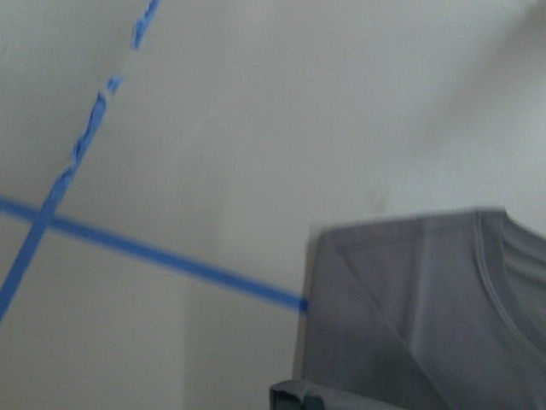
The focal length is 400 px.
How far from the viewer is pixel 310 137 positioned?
31.8 centimetres

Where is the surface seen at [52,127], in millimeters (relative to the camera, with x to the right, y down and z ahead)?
(-158, -57, 283)

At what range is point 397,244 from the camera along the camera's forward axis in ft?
0.994

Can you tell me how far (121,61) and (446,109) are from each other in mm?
275

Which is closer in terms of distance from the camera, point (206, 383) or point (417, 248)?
point (206, 383)

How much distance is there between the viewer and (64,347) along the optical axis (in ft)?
0.800

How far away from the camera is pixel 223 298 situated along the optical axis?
27.0 cm

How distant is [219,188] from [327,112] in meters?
0.112

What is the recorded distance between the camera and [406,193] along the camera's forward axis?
0.319 m

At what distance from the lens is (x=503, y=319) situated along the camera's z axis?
301 millimetres

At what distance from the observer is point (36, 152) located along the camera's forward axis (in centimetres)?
27.6

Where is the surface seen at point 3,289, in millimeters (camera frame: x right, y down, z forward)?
(-169, 51, 247)

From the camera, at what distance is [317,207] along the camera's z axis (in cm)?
30.2

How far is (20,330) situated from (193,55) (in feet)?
0.758

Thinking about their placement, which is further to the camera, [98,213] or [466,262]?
[466,262]

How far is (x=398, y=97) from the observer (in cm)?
34.5

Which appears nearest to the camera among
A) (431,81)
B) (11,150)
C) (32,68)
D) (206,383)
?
(206,383)

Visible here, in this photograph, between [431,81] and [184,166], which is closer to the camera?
[184,166]

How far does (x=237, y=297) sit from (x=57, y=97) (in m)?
0.196

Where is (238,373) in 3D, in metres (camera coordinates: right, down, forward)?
(-0.023, 0.108, 0.257)

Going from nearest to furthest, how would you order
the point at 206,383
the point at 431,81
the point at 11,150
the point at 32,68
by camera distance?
the point at 206,383 → the point at 11,150 → the point at 32,68 → the point at 431,81

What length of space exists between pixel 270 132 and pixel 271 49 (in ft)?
0.257

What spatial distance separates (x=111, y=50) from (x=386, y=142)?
0.757 ft
